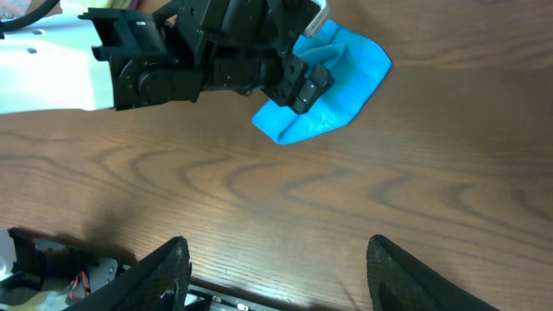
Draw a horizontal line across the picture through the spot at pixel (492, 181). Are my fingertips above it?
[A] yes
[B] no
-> B
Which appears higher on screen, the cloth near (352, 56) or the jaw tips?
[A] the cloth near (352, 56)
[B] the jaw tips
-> A
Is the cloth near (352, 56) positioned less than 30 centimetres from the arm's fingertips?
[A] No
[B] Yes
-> A
